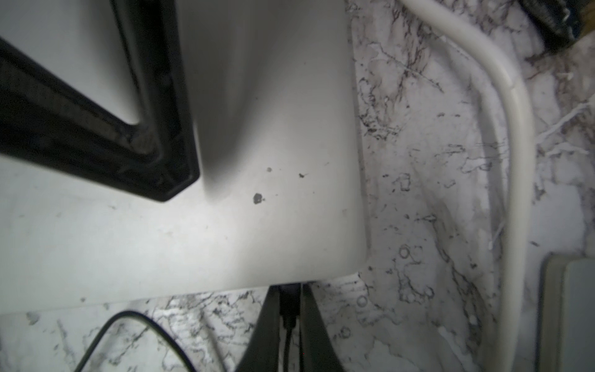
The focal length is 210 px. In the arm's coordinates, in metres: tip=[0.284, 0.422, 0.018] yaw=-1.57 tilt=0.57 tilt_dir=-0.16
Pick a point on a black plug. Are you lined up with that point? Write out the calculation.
Black plug: at (289, 304)
Going straight down, the gripper lands at: (292, 300)
Offset right in the picture ≈ -0.002 m
Offset up in the picture ≈ 0.001 m
Picture right, in the arm's axes = (cos(yaw), sin(yaw)) = (cos(-1.57), sin(-1.57)) = (0.001, -1.000)
Picture up, in the arm's axes = (-sin(yaw), cos(yaw)) = (1.000, 0.001)
Move = offset right × picture right + offset up × picture up = -0.002 × (0.001, -1.000) + 0.001 × (1.000, 0.001) = (0.001, 0.002) m
New position = tip + move = (0.284, 0.422) + (0.001, 0.002) = (0.285, 0.424) m
Distance to move = √(0.001² + 0.002²) = 0.002 m
Lined up (within 0.02 m)? 0.002 < 0.02, so yes
